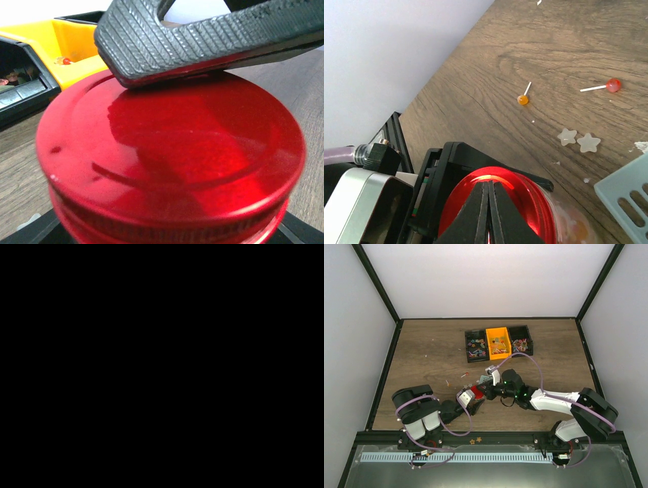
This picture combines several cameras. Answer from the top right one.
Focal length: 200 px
Q: Which has more distance from the camera: the point at 370,81 or the point at 552,111?
A: point at 370,81
Q: Who's farther from the camera here, the point at 443,188 or the point at 572,133?
A: point at 572,133
Q: If I'm looking through this camera, how far away is the point at 524,180 (centimetres)?
A: 9.9
